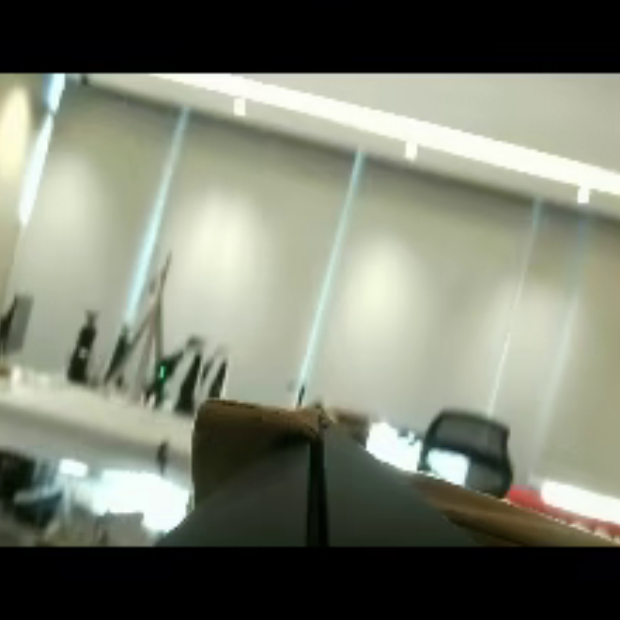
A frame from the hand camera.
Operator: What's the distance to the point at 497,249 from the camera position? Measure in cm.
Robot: ~353 cm
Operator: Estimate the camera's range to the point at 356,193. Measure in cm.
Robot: ~359 cm
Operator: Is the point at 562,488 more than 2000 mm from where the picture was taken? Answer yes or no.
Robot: yes
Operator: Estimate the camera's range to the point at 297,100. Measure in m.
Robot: ~3.37 m
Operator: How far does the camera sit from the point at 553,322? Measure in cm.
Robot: ~347 cm
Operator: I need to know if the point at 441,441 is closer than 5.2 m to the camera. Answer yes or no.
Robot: yes
